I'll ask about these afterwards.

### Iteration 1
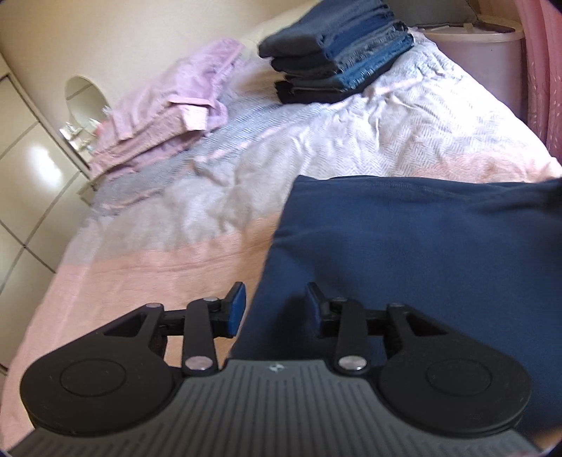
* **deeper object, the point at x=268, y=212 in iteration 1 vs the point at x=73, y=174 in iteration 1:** The point at x=73, y=174 in iteration 1.
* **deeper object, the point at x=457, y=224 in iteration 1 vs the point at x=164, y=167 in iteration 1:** The point at x=164, y=167 in iteration 1.

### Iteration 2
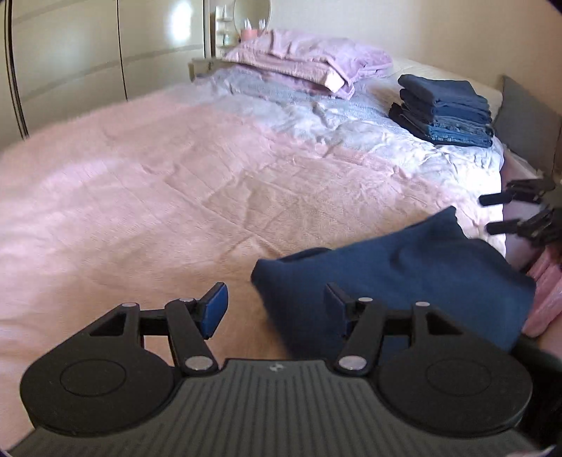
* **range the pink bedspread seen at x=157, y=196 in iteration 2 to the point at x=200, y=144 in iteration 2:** 0.22 m.
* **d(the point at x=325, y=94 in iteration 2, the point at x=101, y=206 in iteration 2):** 0.85 m.

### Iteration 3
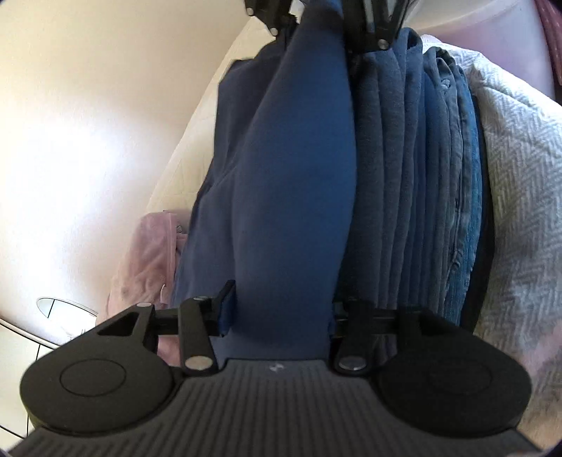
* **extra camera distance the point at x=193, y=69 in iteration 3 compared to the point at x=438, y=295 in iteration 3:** 0.45 m.
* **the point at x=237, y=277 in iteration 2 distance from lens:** 0.29 m.
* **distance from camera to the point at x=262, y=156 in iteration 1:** 0.44 m.
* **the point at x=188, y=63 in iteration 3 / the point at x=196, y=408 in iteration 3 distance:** 0.78 m.
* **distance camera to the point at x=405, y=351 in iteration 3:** 0.06 m.
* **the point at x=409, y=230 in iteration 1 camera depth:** 0.16 m.
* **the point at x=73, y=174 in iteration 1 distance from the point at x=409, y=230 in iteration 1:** 2.35 m.
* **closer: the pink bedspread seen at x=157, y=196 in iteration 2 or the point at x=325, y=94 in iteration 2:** The pink bedspread seen at x=157, y=196 in iteration 2.
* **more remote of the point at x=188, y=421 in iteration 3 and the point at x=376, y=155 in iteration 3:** The point at x=376, y=155 in iteration 3.
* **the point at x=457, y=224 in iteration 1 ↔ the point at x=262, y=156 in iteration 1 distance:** 0.35 m.
